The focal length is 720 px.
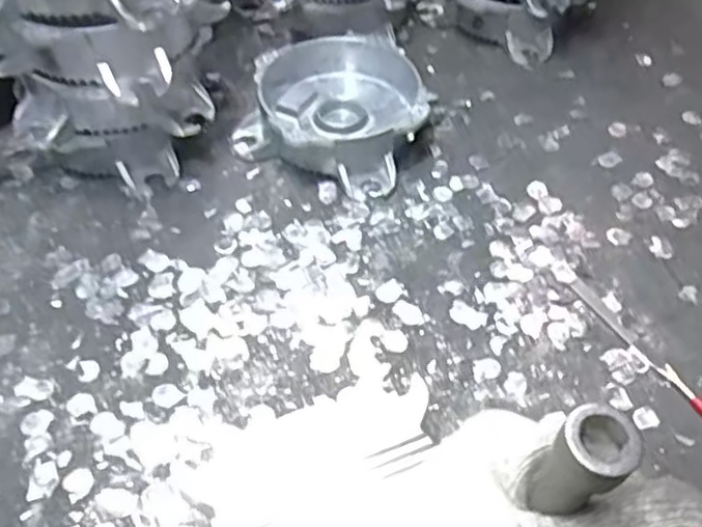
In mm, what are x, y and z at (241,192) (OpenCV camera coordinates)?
(-82, -53, 539)

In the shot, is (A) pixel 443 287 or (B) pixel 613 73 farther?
(B) pixel 613 73

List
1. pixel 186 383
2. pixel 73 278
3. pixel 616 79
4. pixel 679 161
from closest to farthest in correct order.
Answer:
pixel 186 383 < pixel 73 278 < pixel 679 161 < pixel 616 79

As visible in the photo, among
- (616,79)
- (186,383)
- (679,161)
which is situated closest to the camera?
(186,383)

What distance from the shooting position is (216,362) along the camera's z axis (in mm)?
445

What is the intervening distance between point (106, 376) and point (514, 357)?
25.2 cm

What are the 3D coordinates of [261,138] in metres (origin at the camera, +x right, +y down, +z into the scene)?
(-0.070, -0.098, 0.566)

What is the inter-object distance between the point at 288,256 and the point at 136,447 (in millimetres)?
160

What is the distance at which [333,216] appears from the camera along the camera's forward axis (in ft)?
1.715

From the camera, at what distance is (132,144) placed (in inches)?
21.33

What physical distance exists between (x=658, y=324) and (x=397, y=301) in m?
0.171

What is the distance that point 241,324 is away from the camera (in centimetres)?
46.2

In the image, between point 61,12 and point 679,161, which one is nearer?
point 61,12

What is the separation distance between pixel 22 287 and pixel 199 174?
149 mm

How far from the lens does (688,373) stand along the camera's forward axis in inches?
17.14

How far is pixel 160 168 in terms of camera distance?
545 mm

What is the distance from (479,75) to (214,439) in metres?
0.396

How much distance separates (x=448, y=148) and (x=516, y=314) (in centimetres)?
16.6

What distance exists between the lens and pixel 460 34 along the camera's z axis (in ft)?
2.200

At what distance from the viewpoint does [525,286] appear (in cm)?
47.9

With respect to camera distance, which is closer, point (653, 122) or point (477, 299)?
point (477, 299)

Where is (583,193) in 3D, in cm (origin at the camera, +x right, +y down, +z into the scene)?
(17.6, -5.3, 53.5)

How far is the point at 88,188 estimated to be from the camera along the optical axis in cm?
54.1
